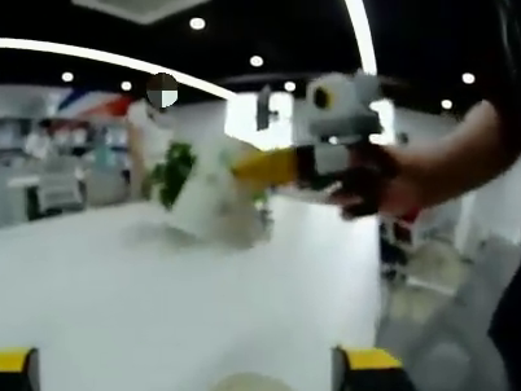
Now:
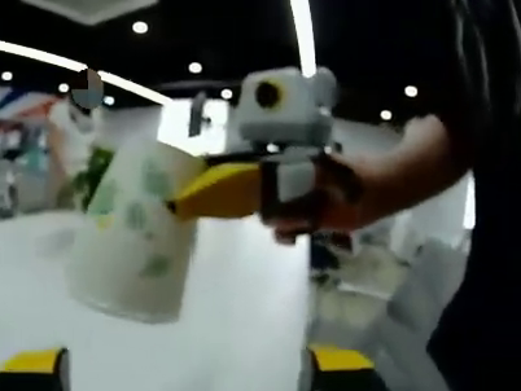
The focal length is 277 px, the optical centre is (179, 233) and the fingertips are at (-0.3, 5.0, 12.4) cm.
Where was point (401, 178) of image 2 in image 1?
[451, 163]
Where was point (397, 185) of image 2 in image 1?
[448, 171]
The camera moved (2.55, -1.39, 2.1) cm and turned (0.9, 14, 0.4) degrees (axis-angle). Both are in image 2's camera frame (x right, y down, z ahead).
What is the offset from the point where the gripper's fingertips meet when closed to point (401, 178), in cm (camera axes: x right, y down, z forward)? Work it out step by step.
Match in image 1: (451, 163)
Lens distortion: too large to triangulate
Depth by eye ≈ 19.6 cm
Right of the camera ≈ 21.1 cm
Down from the camera ≈ -5.3 cm
Offset = (right, down, depth) - fingertips = (21.1, -5.3, 19.6) - (-0.3, 5.0, 12.4) = (21.4, -10.3, 7.2) cm
Between the fingers? no
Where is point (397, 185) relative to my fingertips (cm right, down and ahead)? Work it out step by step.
Match in image 1: (448, 171)
Lens distortion: too large to triangulate
Depth by eye ≈ 19.8 cm
Right of the camera ≈ 20.6 cm
Down from the camera ≈ -4.5 cm
Offset = (right, down, depth) - fingertips = (20.6, -4.5, 19.8) - (-0.3, 5.0, 12.4) = (20.9, -9.5, 7.4) cm
Between the fingers? no
